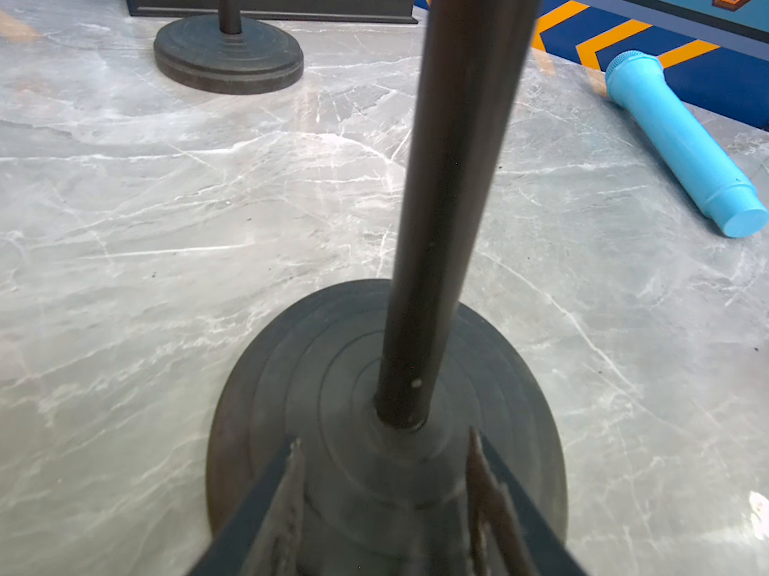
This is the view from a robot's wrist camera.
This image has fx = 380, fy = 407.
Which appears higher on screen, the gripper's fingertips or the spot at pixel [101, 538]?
the gripper's fingertips

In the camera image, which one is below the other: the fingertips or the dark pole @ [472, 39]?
the fingertips

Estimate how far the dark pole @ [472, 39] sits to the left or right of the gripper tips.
0.011 m right

